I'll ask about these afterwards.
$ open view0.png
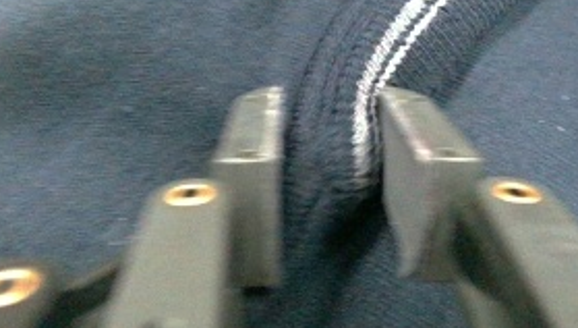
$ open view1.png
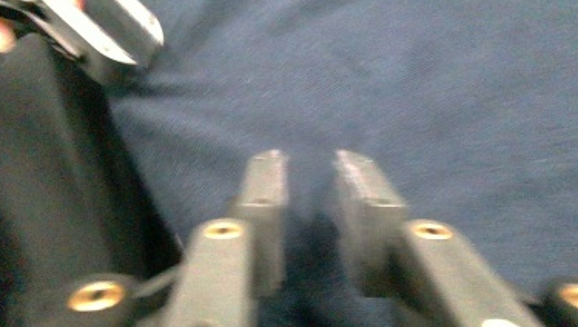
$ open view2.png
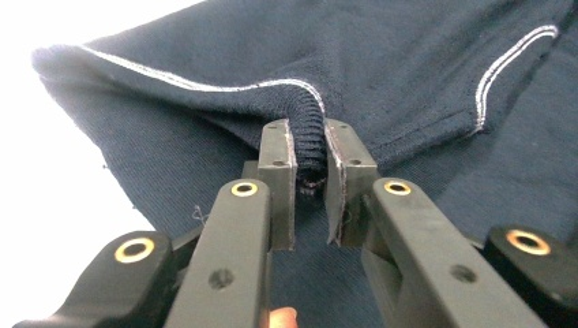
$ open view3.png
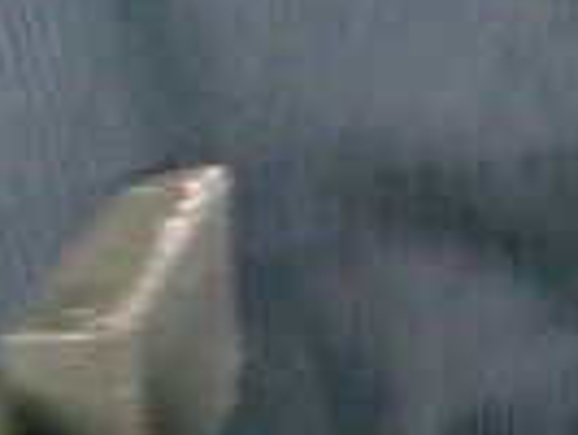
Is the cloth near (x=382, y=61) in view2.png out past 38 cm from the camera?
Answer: no
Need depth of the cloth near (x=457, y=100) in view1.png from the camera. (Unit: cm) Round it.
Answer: approx. 19 cm
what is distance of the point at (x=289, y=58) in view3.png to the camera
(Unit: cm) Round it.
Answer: approx. 14 cm
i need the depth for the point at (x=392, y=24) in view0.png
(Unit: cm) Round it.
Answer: approx. 11 cm
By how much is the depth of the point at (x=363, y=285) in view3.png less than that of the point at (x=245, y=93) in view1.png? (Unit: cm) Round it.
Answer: 5 cm
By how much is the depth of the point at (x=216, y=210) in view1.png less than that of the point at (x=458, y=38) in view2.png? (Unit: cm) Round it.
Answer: 7 cm
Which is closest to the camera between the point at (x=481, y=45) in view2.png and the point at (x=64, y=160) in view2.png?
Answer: the point at (x=64, y=160) in view2.png
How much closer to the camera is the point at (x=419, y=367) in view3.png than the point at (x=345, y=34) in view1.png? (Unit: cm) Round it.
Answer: 8 cm
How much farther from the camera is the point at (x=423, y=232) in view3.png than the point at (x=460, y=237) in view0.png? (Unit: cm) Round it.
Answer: 6 cm
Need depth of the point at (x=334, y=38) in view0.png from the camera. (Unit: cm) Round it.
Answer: approx. 11 cm
